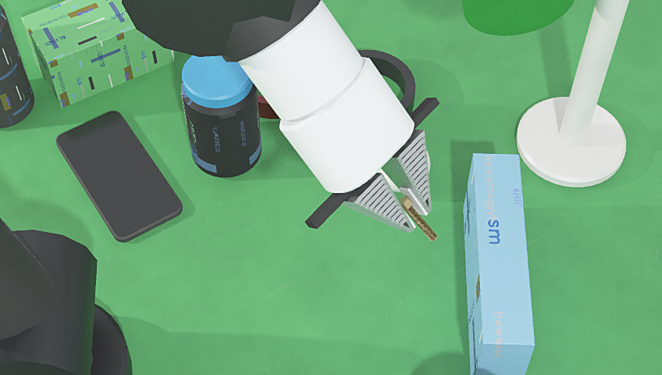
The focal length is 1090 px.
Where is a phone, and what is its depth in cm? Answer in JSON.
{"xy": [119, 176], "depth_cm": 104.4}
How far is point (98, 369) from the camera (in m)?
0.897
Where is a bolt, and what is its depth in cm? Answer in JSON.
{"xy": [415, 216], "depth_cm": 76.0}
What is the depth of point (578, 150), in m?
1.056
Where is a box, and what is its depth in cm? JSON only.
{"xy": [497, 268], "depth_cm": 89.2}
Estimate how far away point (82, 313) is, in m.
0.830
